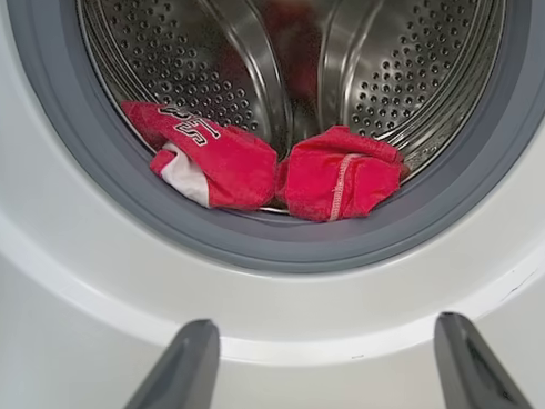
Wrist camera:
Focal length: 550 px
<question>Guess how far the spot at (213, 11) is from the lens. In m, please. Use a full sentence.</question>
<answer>From the viewpoint of this photo, the spot at (213, 11) is 0.614 meters away.</answer>
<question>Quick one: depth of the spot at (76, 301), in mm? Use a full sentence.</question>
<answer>The spot at (76, 301) is at a depth of 391 millimeters.</answer>
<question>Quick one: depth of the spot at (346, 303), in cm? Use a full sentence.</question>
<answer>The spot at (346, 303) has a depth from the camera of 41.4 centimeters.</answer>
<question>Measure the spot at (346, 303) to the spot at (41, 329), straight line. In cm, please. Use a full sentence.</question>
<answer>The direct distance between the spot at (346, 303) and the spot at (41, 329) works out to 22.3 centimeters.</answer>
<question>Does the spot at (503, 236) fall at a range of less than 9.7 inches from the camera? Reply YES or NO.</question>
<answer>NO.</answer>
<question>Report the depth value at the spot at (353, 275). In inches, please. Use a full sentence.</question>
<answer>The spot at (353, 275) lies at roughly 15.9 inches from the camera.</answer>
